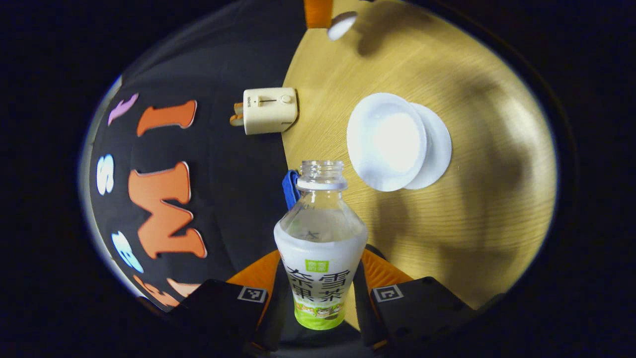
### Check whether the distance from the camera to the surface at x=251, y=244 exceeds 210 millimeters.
yes

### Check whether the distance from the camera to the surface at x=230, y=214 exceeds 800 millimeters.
no

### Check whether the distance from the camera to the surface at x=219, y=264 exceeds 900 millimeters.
no

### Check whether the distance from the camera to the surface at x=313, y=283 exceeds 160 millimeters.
no

